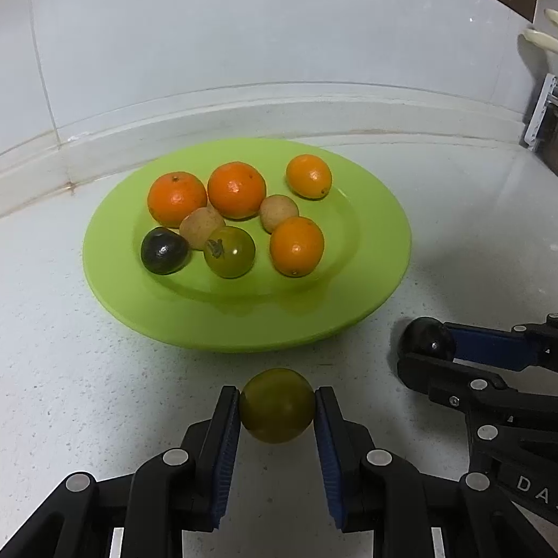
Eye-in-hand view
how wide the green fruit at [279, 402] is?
1.0 inches
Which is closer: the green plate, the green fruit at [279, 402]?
The green fruit
